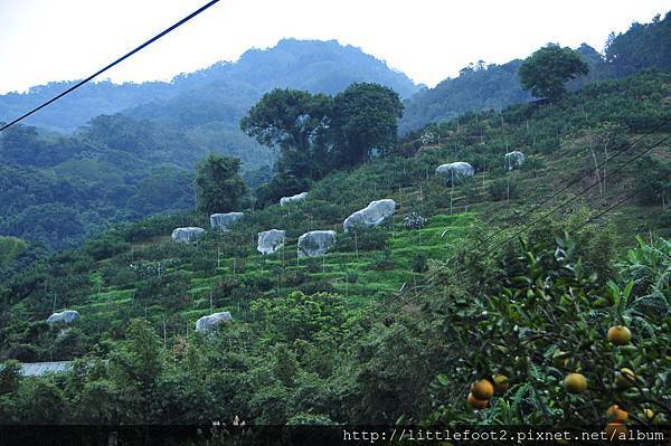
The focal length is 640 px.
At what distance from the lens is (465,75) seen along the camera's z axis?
58.2 metres

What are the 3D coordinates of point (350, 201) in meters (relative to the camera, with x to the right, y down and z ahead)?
(0.55, -0.78, 23.59)

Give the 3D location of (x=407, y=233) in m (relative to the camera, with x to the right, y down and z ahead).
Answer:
(2.14, 0.30, 19.08)

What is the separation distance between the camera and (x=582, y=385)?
1533 mm

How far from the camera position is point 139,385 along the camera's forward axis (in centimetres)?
743

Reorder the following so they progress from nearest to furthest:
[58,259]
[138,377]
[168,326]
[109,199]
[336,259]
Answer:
[138,377] < [168,326] < [336,259] < [58,259] < [109,199]

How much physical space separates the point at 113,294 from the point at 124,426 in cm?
1286

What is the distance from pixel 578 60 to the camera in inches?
1115

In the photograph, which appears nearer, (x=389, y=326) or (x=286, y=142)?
(x=389, y=326)

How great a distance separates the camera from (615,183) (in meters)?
17.9

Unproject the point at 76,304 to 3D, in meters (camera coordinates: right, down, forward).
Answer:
(-7.74, 2.44, 19.27)

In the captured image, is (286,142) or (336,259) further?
(286,142)

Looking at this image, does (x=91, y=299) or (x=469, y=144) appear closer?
(x=91, y=299)

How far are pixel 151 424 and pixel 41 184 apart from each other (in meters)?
43.6

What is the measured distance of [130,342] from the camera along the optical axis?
8.00 meters

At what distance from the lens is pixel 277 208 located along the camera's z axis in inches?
998

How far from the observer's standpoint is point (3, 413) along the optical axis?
7613 mm

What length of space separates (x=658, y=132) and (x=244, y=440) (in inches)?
753

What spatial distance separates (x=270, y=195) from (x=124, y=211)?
20.1m

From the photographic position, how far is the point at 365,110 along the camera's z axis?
3152cm

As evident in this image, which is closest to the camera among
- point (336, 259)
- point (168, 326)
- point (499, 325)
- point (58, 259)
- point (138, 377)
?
point (499, 325)

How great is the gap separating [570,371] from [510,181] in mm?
19176

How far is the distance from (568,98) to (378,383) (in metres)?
25.4
